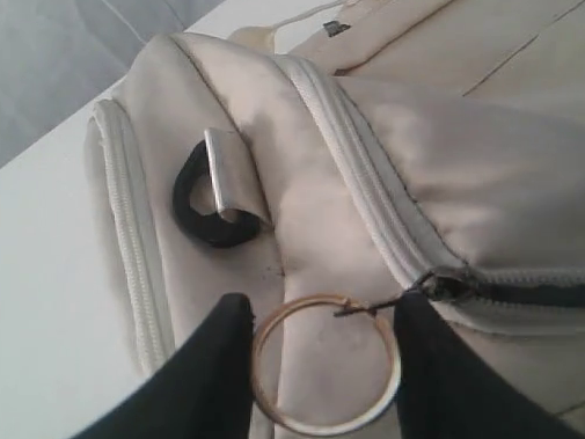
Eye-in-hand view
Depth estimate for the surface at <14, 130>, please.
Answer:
63.7 centimeters
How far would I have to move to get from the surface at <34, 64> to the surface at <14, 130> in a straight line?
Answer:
7.9 centimeters
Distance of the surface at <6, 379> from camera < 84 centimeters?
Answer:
yes
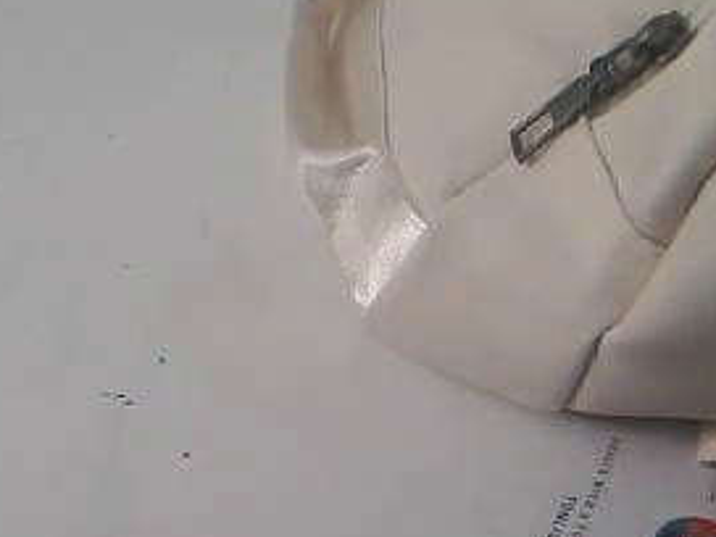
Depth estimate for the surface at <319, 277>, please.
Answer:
35.5 centimeters
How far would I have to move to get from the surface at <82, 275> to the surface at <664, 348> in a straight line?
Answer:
16.9 centimeters
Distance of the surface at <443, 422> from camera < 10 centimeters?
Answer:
no
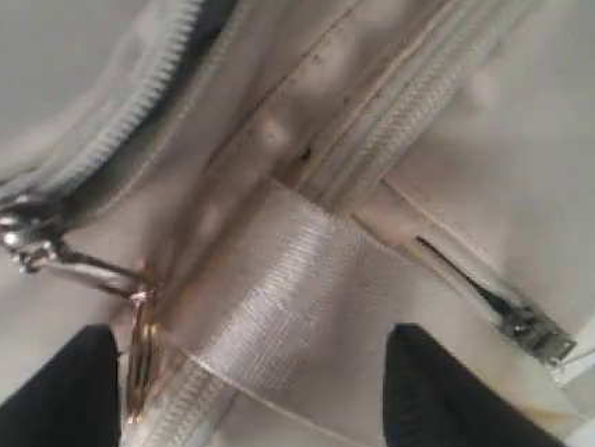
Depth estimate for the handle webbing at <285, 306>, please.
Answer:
13.6 centimeters
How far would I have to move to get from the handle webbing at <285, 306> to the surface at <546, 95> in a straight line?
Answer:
7.2 centimeters
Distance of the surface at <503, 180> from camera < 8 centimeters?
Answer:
no
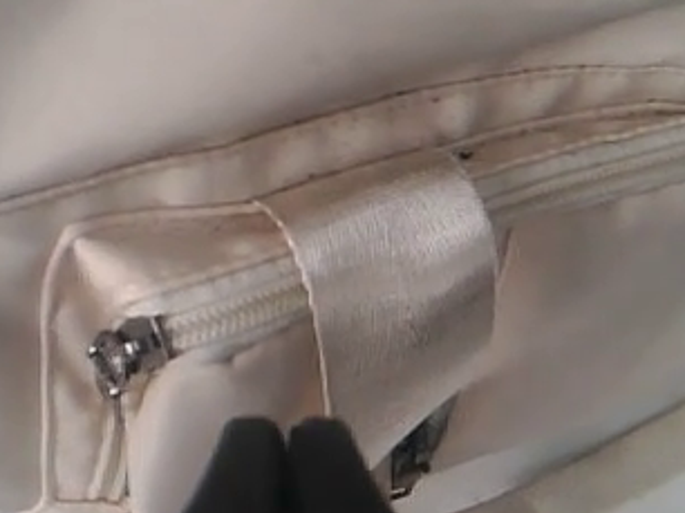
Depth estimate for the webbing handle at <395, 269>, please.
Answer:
20.0 centimeters
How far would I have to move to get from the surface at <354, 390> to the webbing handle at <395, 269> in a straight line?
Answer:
2.5 centimeters
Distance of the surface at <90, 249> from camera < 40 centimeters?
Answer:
yes
